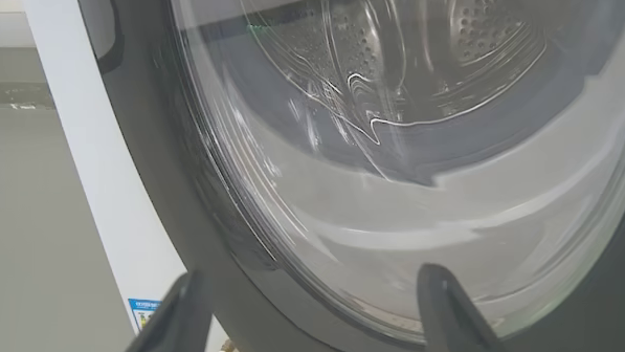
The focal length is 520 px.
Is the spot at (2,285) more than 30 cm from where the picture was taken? yes
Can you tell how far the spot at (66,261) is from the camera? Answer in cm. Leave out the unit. 79.5
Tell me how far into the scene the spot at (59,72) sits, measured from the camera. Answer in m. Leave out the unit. 0.420
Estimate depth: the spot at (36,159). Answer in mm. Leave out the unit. 1040
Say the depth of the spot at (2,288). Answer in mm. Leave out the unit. 753
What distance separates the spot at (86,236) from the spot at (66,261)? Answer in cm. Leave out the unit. 5.4
